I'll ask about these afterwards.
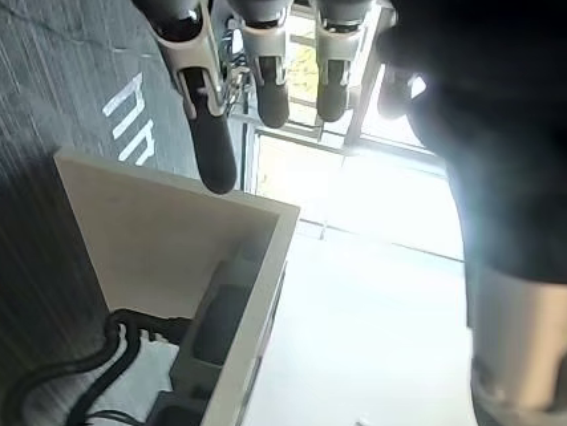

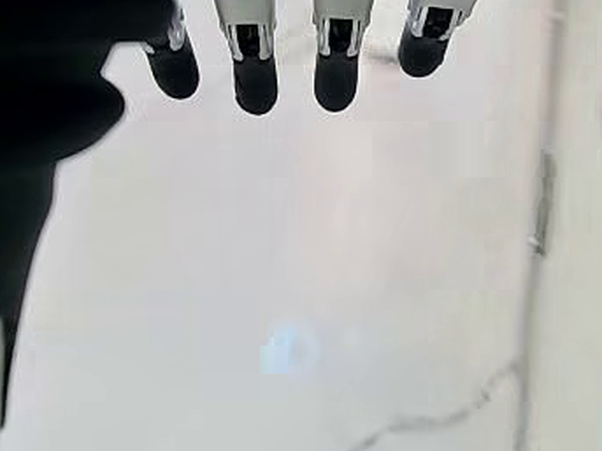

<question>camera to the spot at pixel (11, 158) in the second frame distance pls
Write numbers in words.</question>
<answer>Six centimetres.</answer>
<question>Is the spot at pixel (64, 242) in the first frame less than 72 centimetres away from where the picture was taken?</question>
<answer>No.</answer>
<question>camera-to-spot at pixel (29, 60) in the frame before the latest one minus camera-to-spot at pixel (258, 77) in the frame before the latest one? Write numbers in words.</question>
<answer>Ninety-one centimetres.</answer>
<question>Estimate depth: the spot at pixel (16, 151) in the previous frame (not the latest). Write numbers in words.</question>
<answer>One hundred twelve centimetres.</answer>
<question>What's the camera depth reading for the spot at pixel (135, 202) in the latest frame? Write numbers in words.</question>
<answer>Sixty-six centimetres.</answer>
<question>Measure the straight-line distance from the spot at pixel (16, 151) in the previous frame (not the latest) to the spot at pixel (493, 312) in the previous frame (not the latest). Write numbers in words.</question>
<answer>One hundred twenty-seven centimetres.</answer>
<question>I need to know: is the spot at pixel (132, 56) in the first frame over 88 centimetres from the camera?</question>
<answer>Yes.</answer>
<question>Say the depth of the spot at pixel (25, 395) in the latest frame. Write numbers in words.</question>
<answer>Sixty-six centimetres.</answer>
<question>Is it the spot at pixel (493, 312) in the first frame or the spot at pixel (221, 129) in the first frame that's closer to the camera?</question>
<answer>The spot at pixel (493, 312) in the first frame.</answer>
